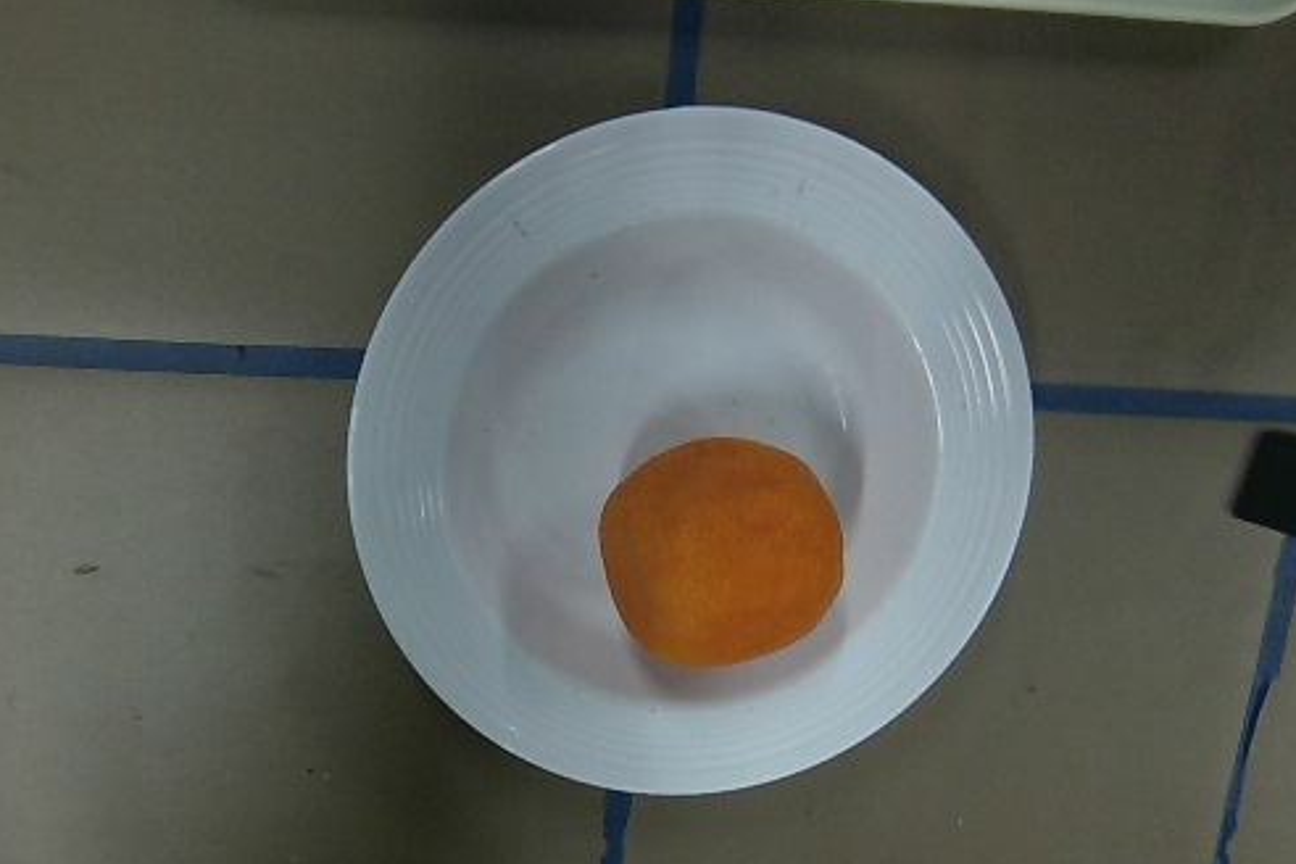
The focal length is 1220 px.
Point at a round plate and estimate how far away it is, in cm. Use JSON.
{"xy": [670, 277], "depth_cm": 39.7}
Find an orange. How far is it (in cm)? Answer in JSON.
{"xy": [717, 533], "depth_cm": 36.3}
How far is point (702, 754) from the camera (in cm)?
42.6
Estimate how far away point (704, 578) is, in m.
0.364
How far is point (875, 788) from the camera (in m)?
0.466
